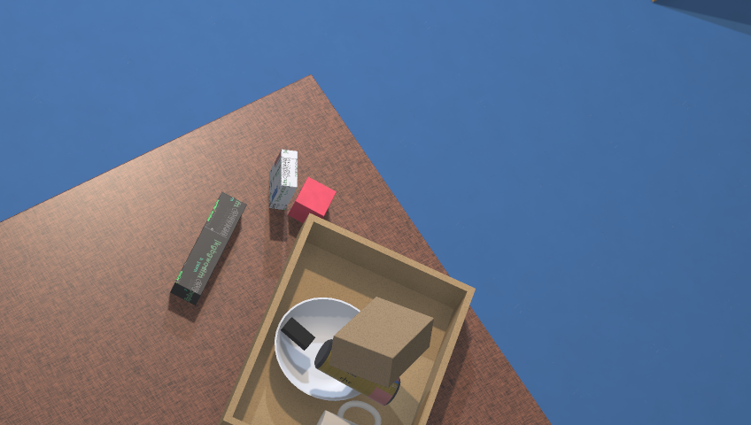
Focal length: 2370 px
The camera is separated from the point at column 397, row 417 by 3.82 meters.
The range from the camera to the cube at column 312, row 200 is 3.90 meters.
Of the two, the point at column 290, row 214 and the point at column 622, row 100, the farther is the point at column 622, row 100.
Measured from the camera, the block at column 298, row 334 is 3.79 meters away.
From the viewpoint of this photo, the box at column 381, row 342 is 3.69 meters away.
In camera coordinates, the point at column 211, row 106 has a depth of 5.07 meters.
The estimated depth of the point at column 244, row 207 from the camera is 3.87 meters.
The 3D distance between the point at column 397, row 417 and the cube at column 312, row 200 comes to 0.38 meters.
